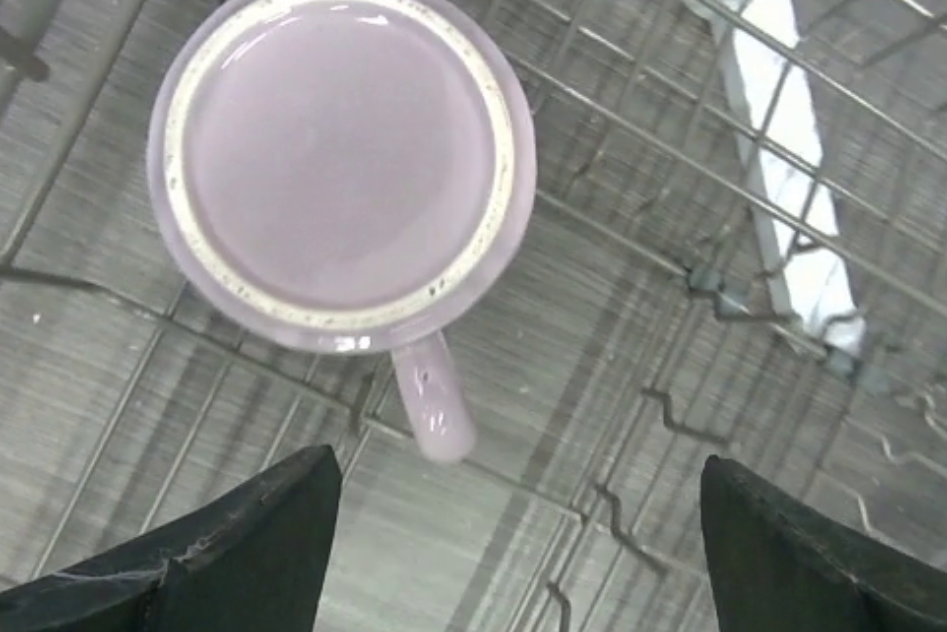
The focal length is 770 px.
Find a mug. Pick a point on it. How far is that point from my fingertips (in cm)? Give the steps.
Where the fingertips would meet: pixel (517, 471), depth ≈ 14.9 cm
Mug: pixel (341, 148), depth ≈ 20.4 cm
Forward = object depth - fingertip depth = 20.4 - 14.9 = 5.5 cm
Right of the fingertips ≈ -4.8 cm
Down from the fingertips ≈ -7.9 cm
Straight-line distance = √(forward² + right² + down²) = √(5.5² + (-4.8)² + (-7.9)²) = 10.8 cm
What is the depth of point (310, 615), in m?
0.135
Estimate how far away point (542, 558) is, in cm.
34.8
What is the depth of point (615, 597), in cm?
35.6
